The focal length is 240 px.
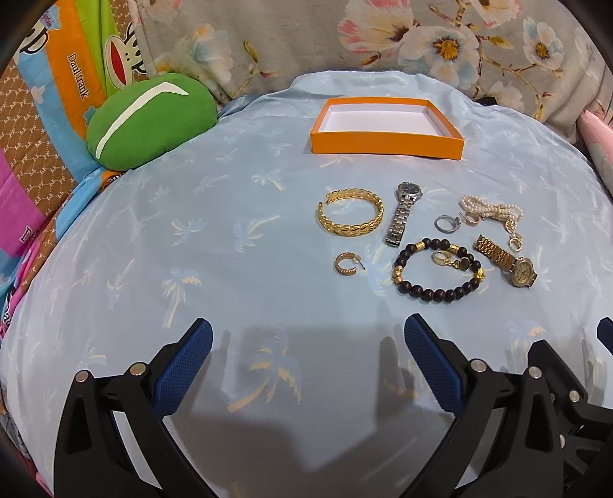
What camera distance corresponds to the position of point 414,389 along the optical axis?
3.90 inches

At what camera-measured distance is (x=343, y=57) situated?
1.364 feet

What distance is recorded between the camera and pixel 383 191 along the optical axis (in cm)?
22.0

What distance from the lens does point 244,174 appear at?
0.921ft

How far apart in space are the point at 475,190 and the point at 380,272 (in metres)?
0.167

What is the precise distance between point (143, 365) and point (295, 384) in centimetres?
7.8

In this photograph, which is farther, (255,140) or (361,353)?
(255,140)

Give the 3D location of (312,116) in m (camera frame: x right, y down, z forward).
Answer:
(0.011, -0.264, 0.418)

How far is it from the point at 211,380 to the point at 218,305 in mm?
53

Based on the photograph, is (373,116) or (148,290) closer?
(148,290)

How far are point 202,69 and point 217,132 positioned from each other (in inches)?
10.11

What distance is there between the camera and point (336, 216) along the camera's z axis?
201mm

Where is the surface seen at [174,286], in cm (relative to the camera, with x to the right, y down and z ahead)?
(-10.7, 3.0, 16.8)

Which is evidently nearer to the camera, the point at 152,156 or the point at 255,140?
the point at 255,140

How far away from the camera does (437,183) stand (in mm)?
222

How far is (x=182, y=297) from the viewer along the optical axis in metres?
0.160

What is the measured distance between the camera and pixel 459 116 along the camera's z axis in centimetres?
34.2
